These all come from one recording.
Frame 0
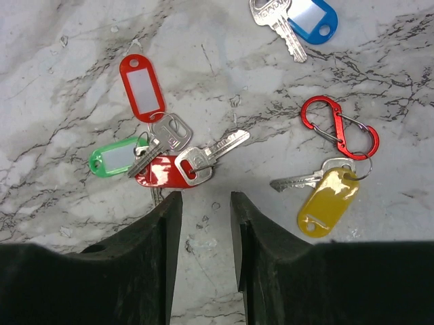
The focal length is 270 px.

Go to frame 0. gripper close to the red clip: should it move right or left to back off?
left
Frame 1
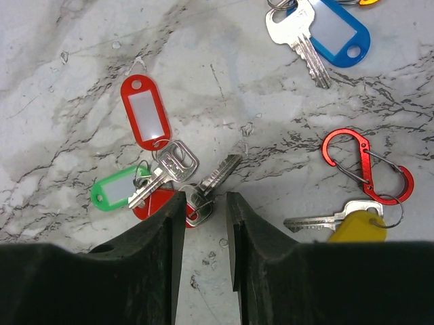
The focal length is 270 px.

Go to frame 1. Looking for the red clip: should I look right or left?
right
